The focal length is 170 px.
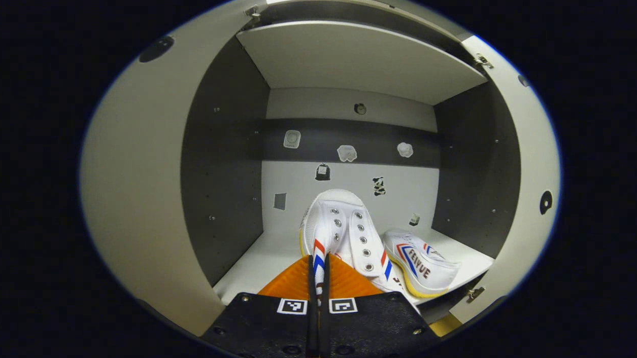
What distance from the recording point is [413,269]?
154 millimetres

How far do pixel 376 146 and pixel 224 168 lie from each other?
0.33 metres

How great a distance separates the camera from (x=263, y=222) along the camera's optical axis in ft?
1.26

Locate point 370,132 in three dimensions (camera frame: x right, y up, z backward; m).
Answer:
(0.124, 0.127, -0.363)

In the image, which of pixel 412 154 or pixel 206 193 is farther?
pixel 412 154

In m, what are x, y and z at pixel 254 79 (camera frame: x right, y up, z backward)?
(-0.124, 0.221, -0.242)

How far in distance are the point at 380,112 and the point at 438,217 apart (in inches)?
14.37

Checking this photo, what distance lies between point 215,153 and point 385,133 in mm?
362

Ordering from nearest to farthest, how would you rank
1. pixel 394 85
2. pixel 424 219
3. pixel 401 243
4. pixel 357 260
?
1. pixel 357 260
2. pixel 401 243
3. pixel 394 85
4. pixel 424 219

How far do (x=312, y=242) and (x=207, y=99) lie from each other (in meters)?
0.20

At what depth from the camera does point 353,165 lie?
1.222 ft

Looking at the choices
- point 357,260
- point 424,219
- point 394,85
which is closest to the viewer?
point 357,260

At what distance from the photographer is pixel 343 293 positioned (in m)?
0.07

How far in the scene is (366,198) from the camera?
38.2 centimetres

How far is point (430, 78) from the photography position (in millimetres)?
225

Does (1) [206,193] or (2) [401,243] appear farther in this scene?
(2) [401,243]

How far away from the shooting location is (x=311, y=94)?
35.2 cm

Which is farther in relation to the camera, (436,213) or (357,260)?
(436,213)

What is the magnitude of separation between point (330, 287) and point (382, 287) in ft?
0.18

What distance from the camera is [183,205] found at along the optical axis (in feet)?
0.37

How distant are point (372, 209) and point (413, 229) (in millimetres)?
158

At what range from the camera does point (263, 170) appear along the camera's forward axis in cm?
37.0

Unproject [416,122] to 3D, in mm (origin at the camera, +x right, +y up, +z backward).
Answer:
(266, 176, -358)
